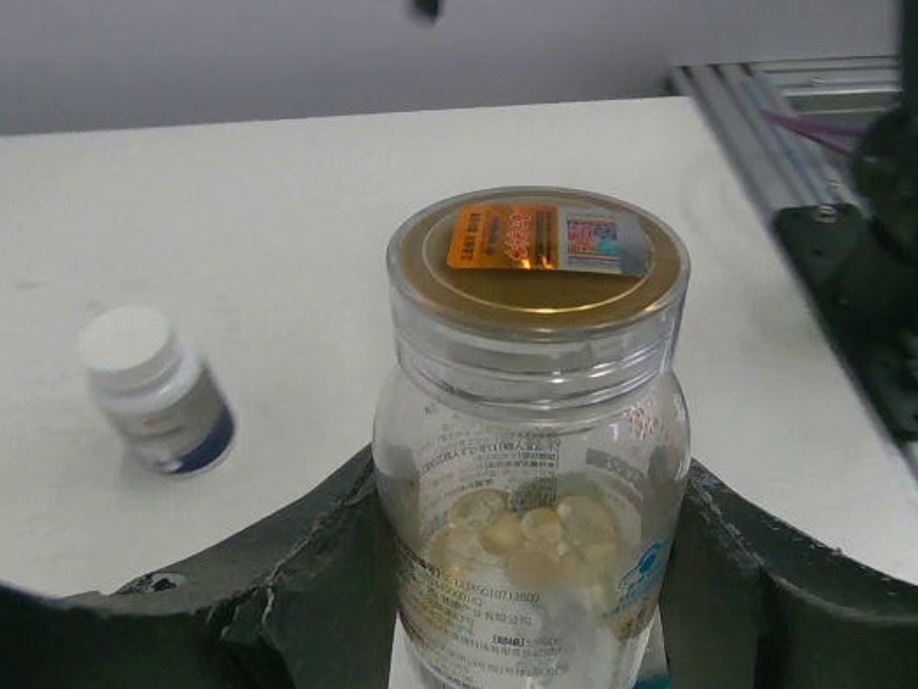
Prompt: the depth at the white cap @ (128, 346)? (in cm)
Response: 30.0 cm.

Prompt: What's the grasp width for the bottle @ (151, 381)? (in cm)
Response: 4.7 cm.

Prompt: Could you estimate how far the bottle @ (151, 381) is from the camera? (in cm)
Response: 30.4 cm.

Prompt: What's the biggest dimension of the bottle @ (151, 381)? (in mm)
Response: 92 mm.

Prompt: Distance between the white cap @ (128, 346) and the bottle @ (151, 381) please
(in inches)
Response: 0.7 in.

